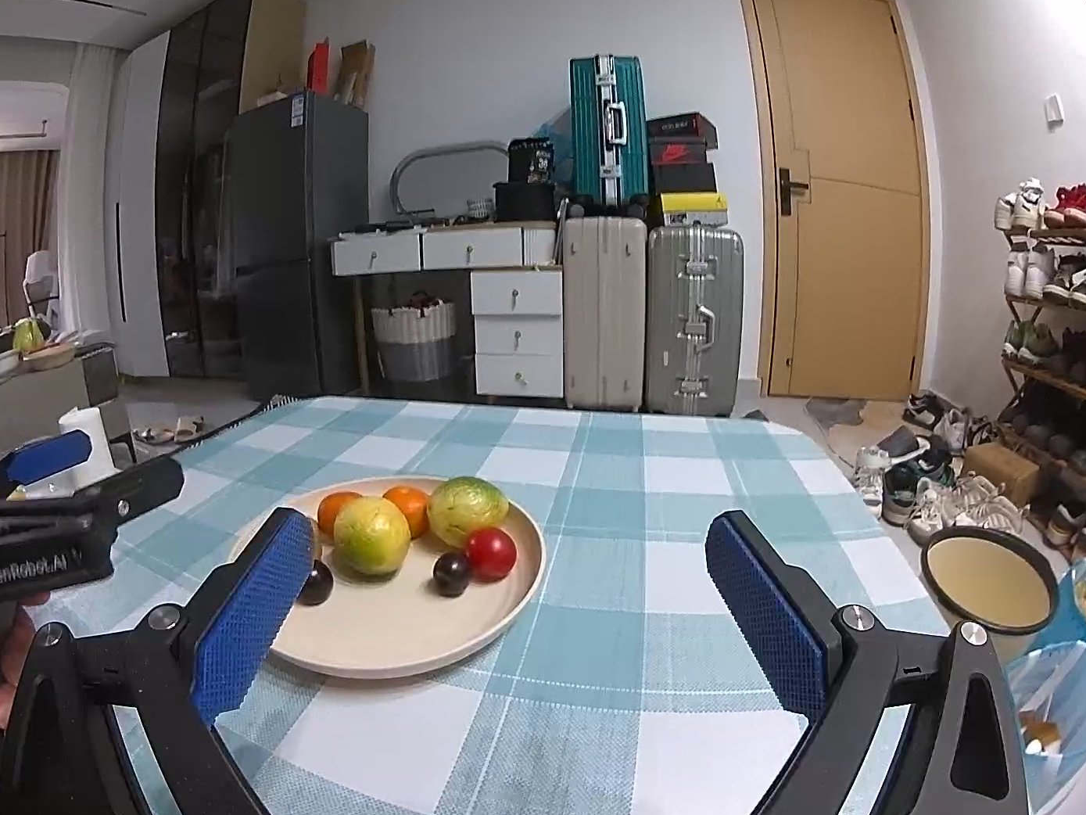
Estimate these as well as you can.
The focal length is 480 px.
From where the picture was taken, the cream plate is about 0.238 m away.
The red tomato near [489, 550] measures 0.029 m across.
